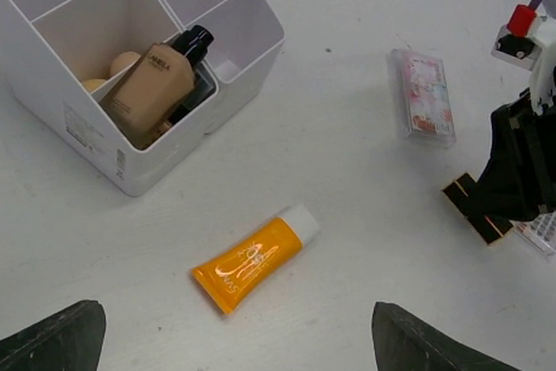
**Is the 2.5 cm opening of the gripper too small for the skin-tone dark-capped bottle?
A) Yes B) No**
A

**which direction does the white four-compartment box at 132,141 have to move sideways to be centered in the pic?
A) left B) right**
B

**If the robot picked up the white four-compartment box at 132,141, would it need to carry it left or right to reach the orange tube?
A) right B) left**
A

**Would a person carrying the orange tube over to the skin-tone dark-capped bottle have to move it toward the right or the left side of the photo?
A) left B) right**
A

**Toward the skin-tone dark-capped bottle, does the white four-compartment box at 132,141 need to move up or down in the image?
A) up B) down**
A

**To drag the orange tube across to the skin-tone dark-capped bottle, does it go up or down in the image?
A) up B) down**
A

